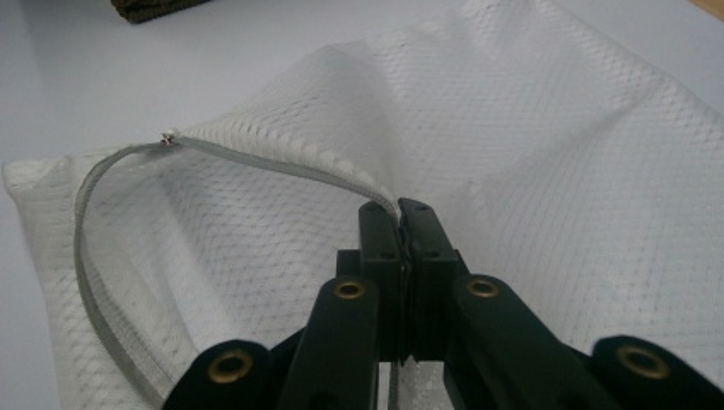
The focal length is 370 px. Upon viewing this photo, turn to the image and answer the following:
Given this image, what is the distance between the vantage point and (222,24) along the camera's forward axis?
0.278 meters

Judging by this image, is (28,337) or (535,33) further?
(535,33)

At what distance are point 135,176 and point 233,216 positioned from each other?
0.065 meters

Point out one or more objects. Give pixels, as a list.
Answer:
- mesh bag (528,154)

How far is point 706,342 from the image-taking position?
0.170 metres

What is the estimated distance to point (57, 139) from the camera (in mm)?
225

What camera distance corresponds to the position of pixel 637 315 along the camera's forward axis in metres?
0.176

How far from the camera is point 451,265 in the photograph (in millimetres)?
78

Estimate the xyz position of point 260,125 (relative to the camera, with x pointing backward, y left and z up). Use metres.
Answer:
(-0.173, 0.047, 0.037)

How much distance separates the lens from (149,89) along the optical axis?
0.246 metres

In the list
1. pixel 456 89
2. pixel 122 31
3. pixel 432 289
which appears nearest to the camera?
pixel 432 289

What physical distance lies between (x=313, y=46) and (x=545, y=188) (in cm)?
18.4

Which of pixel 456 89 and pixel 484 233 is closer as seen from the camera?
pixel 484 233

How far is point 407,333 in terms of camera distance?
0.082m

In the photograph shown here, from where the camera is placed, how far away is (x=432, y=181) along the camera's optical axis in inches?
8.28

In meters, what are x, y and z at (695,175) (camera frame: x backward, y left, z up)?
(-0.214, -0.194, 0.017)

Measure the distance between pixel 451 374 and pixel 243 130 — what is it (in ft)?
0.465
